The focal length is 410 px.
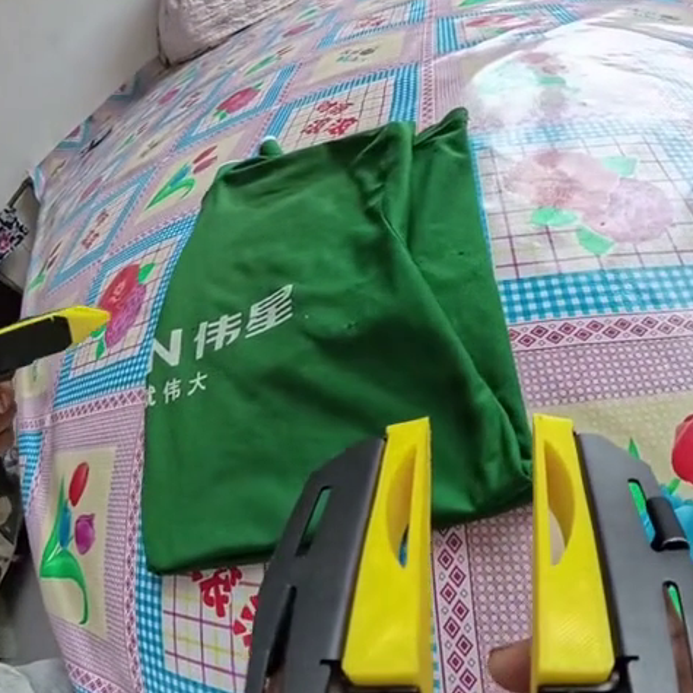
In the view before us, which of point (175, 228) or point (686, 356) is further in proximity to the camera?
point (175, 228)

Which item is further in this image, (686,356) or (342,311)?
(342,311)

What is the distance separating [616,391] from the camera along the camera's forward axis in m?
0.19

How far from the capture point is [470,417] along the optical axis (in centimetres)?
20.6

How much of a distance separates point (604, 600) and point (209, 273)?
15.36 inches

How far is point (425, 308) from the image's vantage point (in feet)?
0.79

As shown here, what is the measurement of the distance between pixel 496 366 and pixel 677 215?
0.637 feet

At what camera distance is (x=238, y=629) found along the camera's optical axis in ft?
0.73

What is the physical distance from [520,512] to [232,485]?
18.3 cm

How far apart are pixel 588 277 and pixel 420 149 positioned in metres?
0.19

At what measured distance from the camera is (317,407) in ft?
0.85

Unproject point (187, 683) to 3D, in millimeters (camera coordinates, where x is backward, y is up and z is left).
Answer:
(-220, -214, 131)

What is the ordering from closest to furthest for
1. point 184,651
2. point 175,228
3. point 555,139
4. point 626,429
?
point 626,429 < point 184,651 < point 555,139 < point 175,228

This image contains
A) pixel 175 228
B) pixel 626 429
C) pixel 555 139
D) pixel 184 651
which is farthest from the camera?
pixel 175 228

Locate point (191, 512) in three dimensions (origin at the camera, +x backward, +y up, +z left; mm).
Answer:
(-269, -107, 113)

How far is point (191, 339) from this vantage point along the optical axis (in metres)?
0.35

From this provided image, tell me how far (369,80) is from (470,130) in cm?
27.7

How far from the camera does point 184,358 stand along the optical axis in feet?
1.13

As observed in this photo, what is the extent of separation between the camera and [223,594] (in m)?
0.24

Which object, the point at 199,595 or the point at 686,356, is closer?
the point at 686,356

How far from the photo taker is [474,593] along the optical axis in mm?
171

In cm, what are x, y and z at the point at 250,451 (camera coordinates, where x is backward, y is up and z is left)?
(-26.8, -6.5, 6.5)

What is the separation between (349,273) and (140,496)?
0.809 feet
